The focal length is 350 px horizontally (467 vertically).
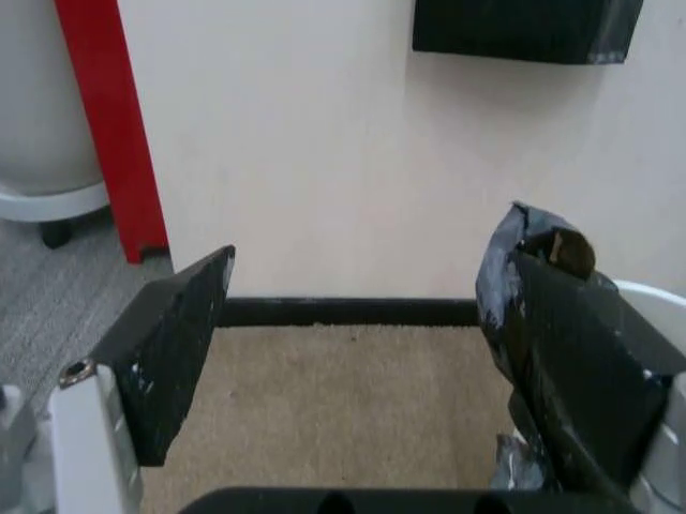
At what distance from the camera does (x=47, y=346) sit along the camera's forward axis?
25.70 inches

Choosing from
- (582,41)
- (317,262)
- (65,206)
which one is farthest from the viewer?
(65,206)

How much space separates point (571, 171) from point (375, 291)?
378 mm

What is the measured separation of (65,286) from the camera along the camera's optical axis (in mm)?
758

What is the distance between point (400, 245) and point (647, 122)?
41.7cm

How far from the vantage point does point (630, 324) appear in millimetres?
85

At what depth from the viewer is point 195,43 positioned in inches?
18.67

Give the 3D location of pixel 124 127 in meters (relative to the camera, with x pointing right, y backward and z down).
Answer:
(-0.411, -0.651, -0.188)

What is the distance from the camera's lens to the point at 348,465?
54.1 cm

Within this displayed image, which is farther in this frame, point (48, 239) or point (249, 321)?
point (48, 239)

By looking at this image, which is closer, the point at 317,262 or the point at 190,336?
the point at 190,336

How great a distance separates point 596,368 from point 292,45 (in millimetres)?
483

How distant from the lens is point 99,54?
0.59 metres

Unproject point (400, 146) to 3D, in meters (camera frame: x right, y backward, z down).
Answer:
(0.095, -0.559, -0.138)

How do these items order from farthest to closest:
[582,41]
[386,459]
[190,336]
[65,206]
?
1. [65,206]
2. [386,459]
3. [582,41]
4. [190,336]

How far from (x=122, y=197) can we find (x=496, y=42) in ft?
2.37

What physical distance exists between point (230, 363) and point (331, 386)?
193mm

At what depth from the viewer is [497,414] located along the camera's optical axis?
61.0cm

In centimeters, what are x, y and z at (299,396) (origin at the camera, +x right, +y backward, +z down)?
(-7.4, -61.4, 18.1)

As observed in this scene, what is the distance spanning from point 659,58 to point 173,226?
787 mm

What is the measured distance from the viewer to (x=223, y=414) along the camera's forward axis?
582 mm

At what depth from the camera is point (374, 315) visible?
0.72 metres

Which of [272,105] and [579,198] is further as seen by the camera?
[579,198]
